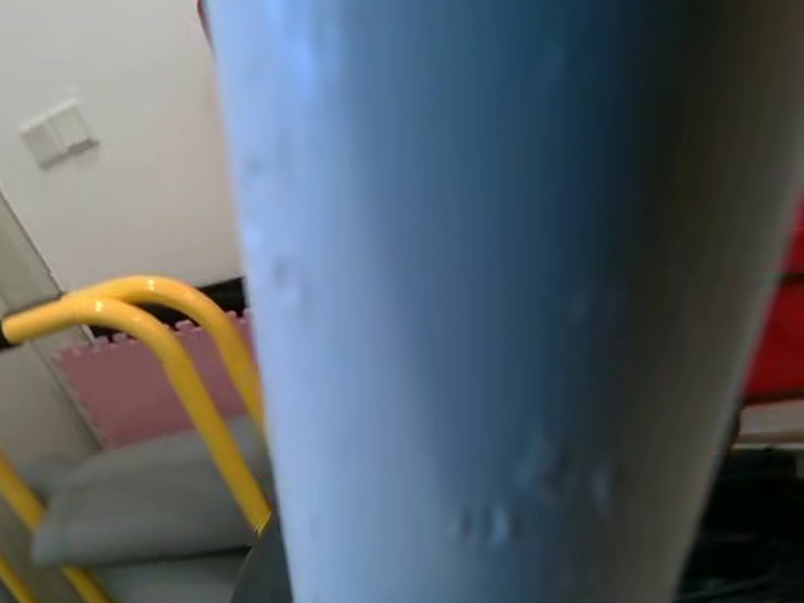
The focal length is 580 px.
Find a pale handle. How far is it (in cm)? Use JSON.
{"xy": [491, 354], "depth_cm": 5.9}
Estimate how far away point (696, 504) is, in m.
0.080
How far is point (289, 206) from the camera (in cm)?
6.2
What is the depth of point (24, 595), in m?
0.921
